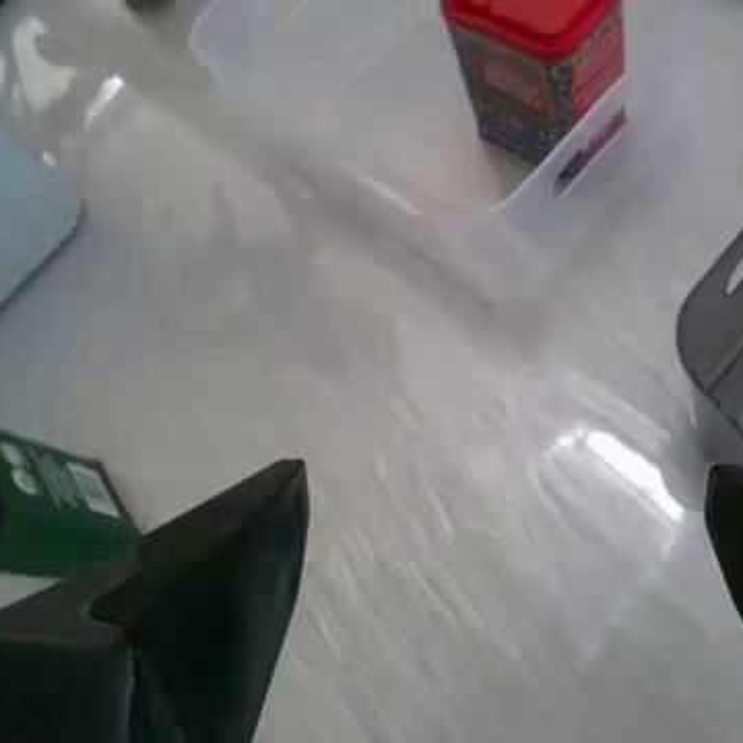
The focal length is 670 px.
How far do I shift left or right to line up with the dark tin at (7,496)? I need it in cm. 17.6 to the left
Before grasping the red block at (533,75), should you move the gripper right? Yes.
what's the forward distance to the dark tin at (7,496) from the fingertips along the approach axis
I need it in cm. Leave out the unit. 12.0
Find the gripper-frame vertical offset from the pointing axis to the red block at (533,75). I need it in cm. 7.5 up
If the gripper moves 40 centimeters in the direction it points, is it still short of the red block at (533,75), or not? No.
